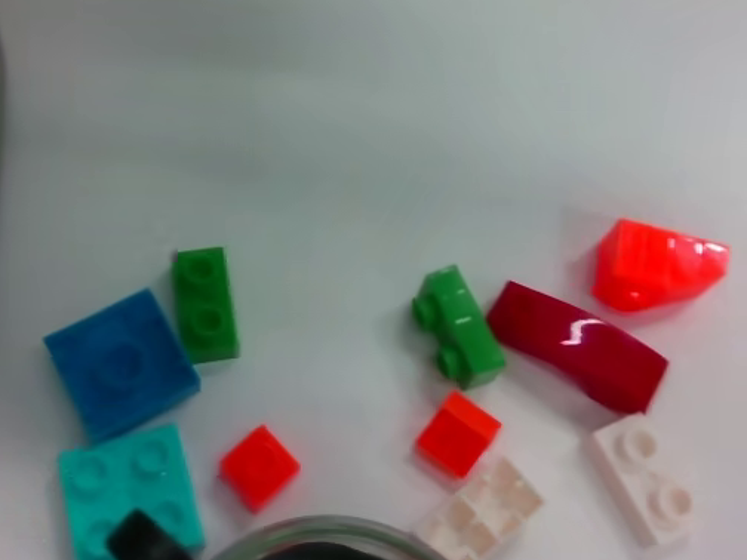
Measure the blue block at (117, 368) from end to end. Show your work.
Physical size ≈ 3.1 cm
Opposite edges: (69, 392), (176, 340)
Apparent size = √((176 − 69)² + (392 − 340)²) = 119 px
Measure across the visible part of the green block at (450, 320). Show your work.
Physical size ≈ 3.2 cm
Opposite edges: (427, 275), (482, 382)
Apparent size = √((482 − 427)² + (382 − 275)²) = 120 px
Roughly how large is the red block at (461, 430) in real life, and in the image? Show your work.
Physical size ≈ 1.9 cm
Opposite edges: (436, 466), (478, 407)
Apparent size = √((478 − 436)² + (466 − 407)²) = 72 px
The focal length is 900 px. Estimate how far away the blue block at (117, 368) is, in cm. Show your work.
Depth = focal length × physical size ÷ apparent size = 900 × 3.1 ÷ 119 = 23.4 cm
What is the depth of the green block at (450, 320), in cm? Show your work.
Depth = focal length × physical size ÷ apparent size = 900 × 3.2 ÷ 120 = 24.0 cm
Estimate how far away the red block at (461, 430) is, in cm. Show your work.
Depth = focal length × physical size ÷ apparent size = 900 × 1.9 ÷ 72 = 23.8 cm
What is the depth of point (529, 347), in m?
0.249
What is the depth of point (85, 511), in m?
0.223
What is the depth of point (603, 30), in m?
0.309
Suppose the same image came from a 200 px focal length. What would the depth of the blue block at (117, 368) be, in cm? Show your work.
Depth = focal length × physical size ÷ apparent size = 200 × 3.1 ÷ 119 = 5.2 cm
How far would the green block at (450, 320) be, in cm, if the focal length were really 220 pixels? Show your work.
Depth = focal length × physical size ÷ apparent size = 220 × 3.2 ÷ 120 = 5.9 cm
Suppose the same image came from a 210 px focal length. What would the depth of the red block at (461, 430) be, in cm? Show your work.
Depth = focal length × physical size ÷ apparent size = 210 × 1.9 ÷ 72 = 5.5 cm
